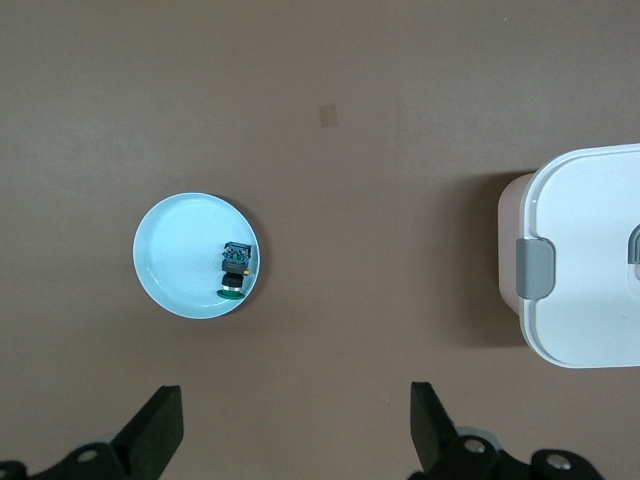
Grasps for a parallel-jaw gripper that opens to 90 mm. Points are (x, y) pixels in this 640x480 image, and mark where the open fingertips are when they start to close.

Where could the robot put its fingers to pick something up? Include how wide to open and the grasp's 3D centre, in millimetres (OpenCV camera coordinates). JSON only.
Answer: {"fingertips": [[214, 283], [231, 316]], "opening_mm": 55, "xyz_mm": [-148, 82, 572]}

